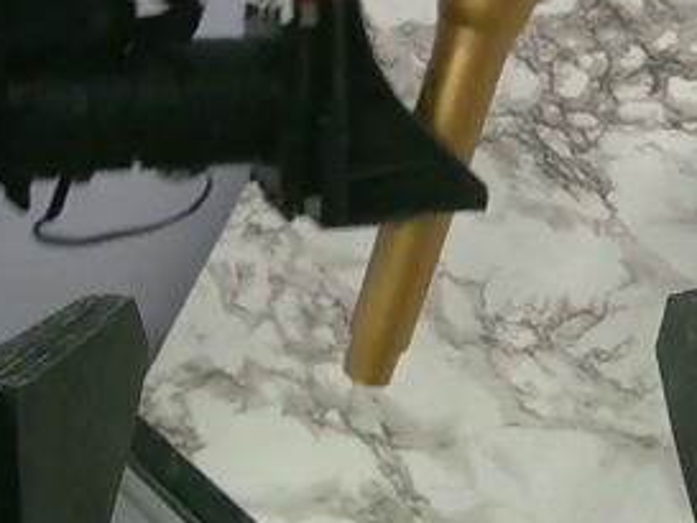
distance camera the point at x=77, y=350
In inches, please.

Around 5 in

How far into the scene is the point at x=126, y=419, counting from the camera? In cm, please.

Around 14 cm

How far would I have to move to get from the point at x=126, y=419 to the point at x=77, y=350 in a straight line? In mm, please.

Around 21 mm

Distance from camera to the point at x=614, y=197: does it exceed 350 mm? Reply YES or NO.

YES

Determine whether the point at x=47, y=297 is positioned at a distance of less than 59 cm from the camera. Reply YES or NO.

NO

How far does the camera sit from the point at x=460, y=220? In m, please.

Around 0.68 m

